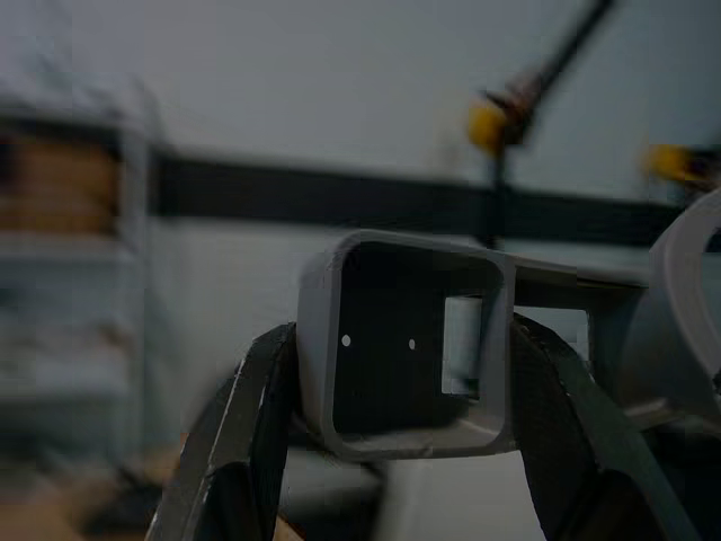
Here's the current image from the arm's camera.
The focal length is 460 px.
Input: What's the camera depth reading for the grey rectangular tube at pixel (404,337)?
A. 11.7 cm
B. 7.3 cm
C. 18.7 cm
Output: A. 11.7 cm
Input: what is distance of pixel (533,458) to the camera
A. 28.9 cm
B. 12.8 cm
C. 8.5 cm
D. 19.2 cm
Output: C. 8.5 cm
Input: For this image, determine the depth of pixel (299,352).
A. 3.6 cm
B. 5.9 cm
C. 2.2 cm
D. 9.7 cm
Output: D. 9.7 cm
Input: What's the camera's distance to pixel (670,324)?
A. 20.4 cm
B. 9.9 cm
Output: B. 9.9 cm
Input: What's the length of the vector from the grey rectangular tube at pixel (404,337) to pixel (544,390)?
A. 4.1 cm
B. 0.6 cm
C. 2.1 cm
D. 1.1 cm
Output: A. 4.1 cm
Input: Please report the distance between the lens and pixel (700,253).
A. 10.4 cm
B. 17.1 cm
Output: A. 10.4 cm
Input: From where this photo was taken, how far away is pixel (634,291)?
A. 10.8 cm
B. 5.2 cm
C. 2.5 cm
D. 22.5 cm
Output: A. 10.8 cm
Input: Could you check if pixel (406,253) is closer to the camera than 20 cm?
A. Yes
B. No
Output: A. Yes
